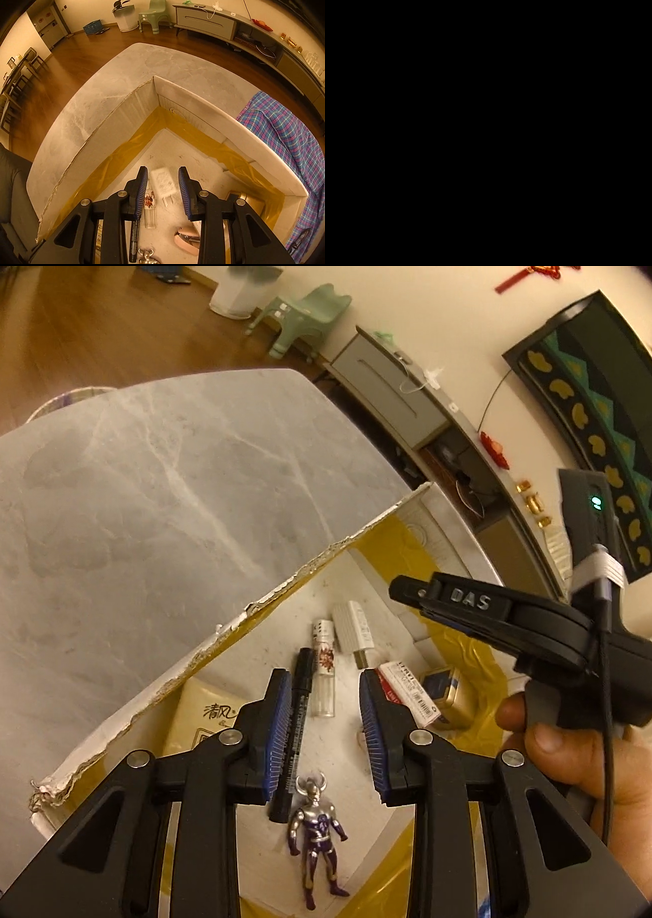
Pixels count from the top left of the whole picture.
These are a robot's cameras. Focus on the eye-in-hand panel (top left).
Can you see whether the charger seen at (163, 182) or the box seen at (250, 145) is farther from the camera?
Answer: the charger
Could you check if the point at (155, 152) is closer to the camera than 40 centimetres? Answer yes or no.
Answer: yes
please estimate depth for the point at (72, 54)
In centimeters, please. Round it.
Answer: 145 centimetres
